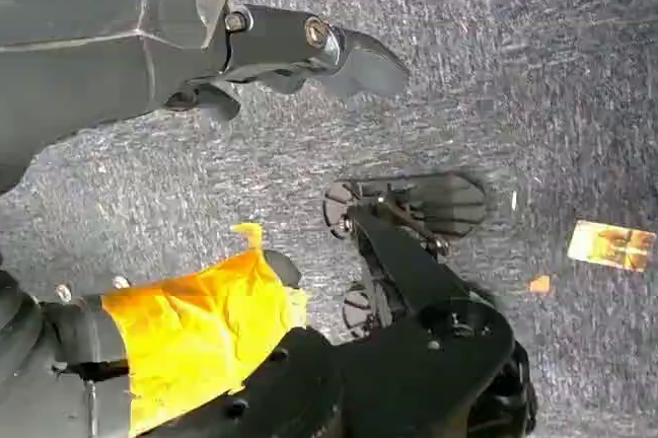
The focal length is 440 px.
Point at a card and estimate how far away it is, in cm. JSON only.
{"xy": [611, 245], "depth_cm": 60.3}
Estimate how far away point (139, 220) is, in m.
0.947
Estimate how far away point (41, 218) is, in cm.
108.2
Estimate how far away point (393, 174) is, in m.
0.694
